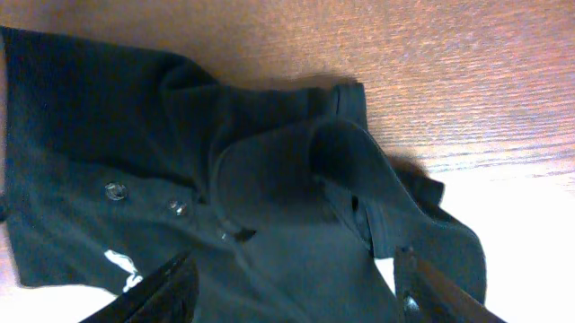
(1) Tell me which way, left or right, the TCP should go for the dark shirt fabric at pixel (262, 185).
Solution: Left
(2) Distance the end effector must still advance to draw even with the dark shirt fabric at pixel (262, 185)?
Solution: 7.3 cm
